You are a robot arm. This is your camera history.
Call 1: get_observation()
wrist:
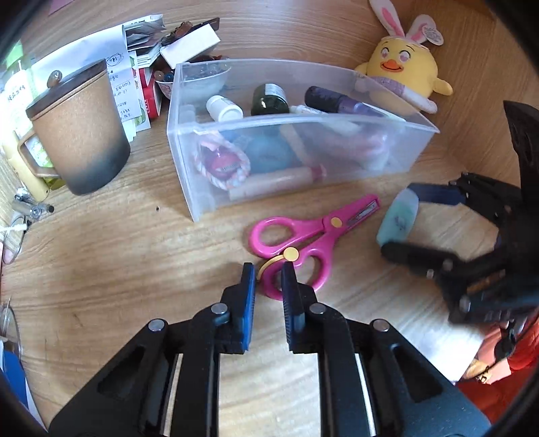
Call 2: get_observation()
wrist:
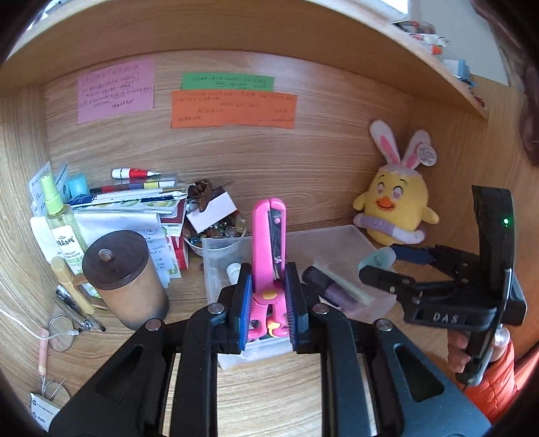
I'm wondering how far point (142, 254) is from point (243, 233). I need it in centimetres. 17.7
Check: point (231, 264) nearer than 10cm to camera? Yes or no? No
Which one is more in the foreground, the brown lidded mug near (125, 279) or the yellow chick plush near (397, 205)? brown lidded mug
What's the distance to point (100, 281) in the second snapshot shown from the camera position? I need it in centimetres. 14.9
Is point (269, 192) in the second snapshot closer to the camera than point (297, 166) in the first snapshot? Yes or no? No
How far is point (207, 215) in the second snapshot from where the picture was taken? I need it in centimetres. 30.1
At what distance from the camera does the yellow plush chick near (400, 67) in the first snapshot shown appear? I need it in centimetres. 23.7
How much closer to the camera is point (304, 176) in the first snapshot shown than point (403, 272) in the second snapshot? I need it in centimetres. 19.6
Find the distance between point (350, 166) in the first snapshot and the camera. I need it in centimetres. 16.8
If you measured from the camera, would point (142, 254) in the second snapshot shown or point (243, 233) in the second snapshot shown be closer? point (142, 254) in the second snapshot shown
